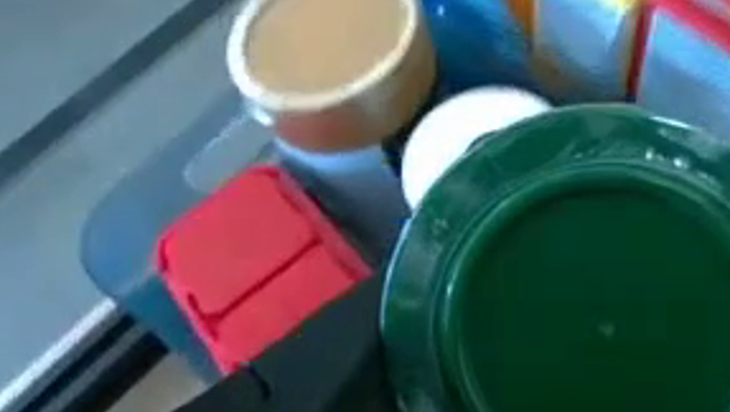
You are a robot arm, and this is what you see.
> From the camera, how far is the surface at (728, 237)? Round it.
about 7 cm
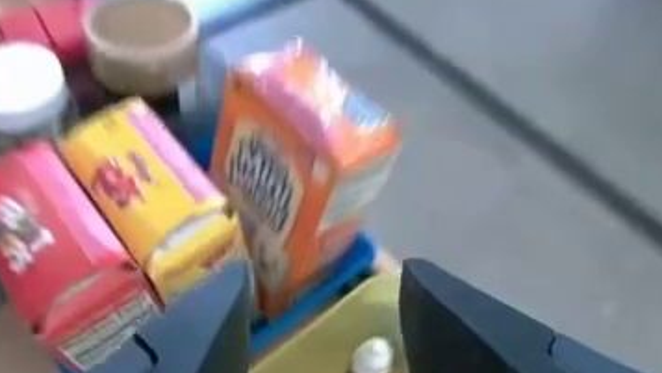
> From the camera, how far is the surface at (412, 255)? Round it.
about 139 cm
